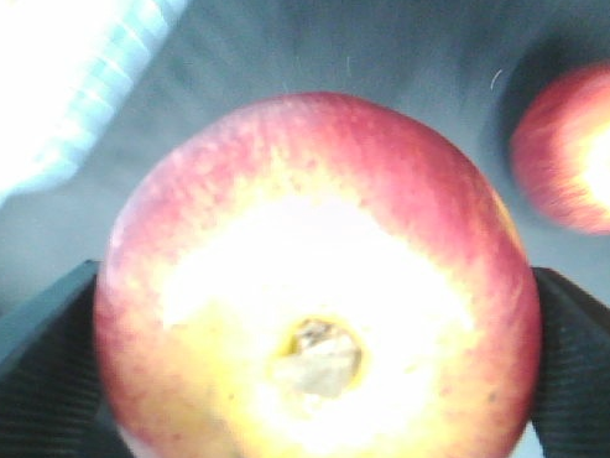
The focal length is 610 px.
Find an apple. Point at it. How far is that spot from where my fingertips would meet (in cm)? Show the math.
Where the fingertips would meet: pixel (327, 309), depth ~ 12.0 cm
Apple: pixel (317, 302), depth ~ 8.8 cm
Forward = object depth - fingertip depth = 8.8 - 12.0 = -3.2 cm
Right of the fingertips ~ -0.1 cm
Down from the fingertips ~ -0.9 cm
Distance = sqrt(forward**2 + right**2 + down**2) = sqrt((-3.2)**2 + (-0.1)**2 + (-0.9)**2) = 3.3 cm
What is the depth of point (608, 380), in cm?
8.8
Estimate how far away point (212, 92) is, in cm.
34.4
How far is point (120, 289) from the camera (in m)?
0.10
